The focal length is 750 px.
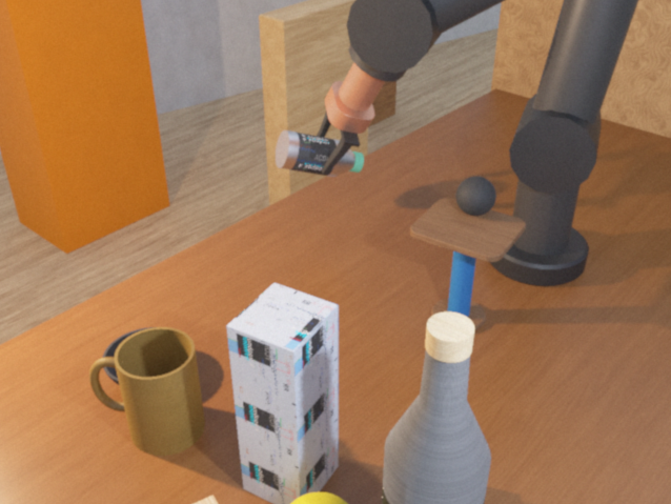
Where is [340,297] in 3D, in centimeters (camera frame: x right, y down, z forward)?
(0.6, 6.0, 100.7)

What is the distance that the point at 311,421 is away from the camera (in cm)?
67.4

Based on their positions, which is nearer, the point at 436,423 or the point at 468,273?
the point at 436,423

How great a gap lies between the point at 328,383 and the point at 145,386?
0.597 ft

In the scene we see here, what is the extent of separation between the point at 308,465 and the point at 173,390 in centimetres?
15.3

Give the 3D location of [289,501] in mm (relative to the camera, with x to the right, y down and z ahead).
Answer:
(-43, 235, 711)

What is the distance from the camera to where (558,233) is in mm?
1011

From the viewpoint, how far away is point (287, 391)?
0.631 meters

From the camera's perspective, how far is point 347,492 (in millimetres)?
739

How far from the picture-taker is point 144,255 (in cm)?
225.3

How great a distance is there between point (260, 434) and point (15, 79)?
1.647m

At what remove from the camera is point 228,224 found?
2399mm

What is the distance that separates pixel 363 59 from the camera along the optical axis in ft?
2.994

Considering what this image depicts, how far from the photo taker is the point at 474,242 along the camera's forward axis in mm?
863

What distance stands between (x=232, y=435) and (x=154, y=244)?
157.9 cm
